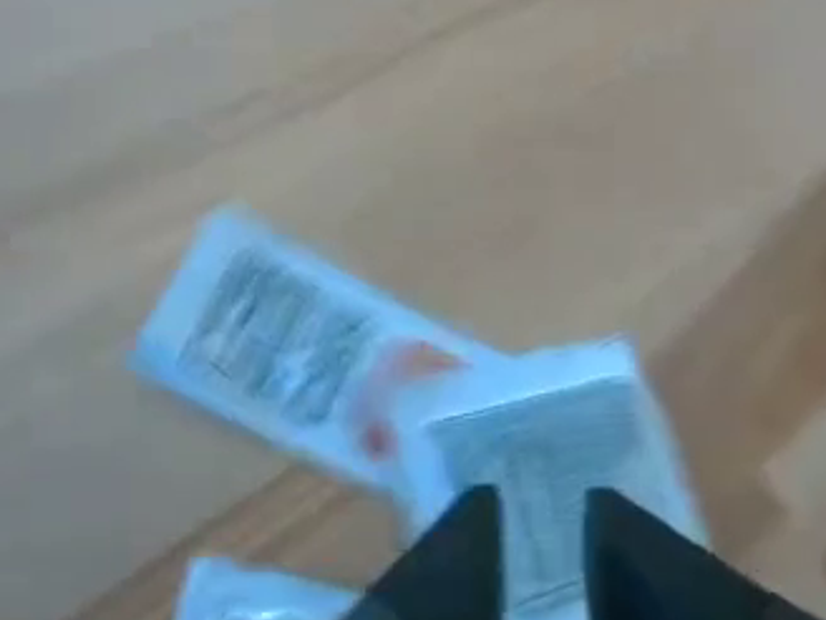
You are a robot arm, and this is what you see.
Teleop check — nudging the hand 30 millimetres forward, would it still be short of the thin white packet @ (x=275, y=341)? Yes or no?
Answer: yes
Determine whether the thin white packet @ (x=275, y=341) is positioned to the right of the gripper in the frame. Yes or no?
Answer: no
